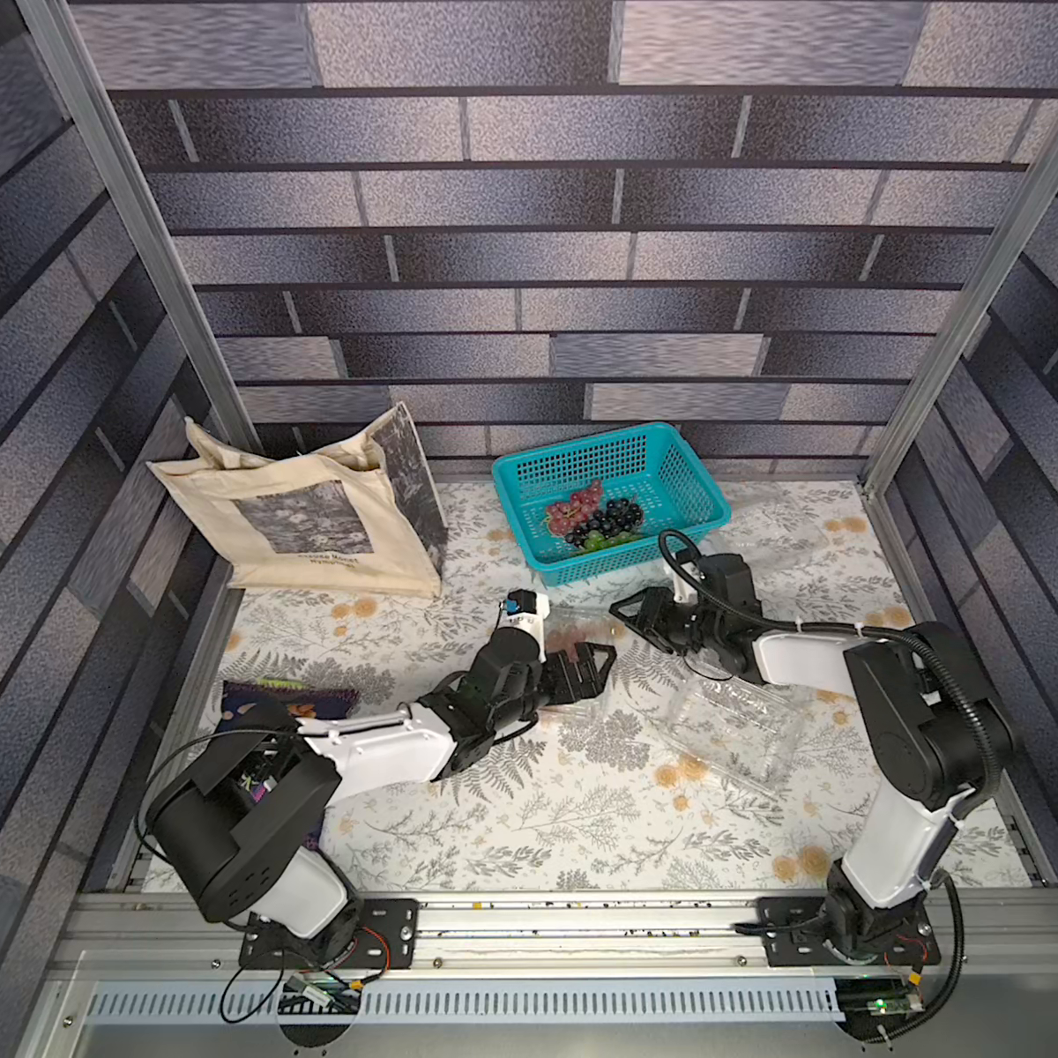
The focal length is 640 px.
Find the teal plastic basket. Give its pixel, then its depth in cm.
(578, 509), 114.7 cm
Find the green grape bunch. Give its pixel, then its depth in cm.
(594, 541), 108.3 cm
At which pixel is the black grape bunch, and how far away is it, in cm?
(617, 515), 112.8 cm
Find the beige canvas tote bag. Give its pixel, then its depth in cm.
(365, 513), 94.8 cm
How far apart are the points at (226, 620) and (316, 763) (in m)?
0.709
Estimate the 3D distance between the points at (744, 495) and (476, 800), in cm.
73.6
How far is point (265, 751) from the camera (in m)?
0.508
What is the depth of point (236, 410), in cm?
112.2
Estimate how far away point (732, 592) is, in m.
0.784
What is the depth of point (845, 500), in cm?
120.8
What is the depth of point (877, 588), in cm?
107.9
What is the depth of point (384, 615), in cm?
104.5
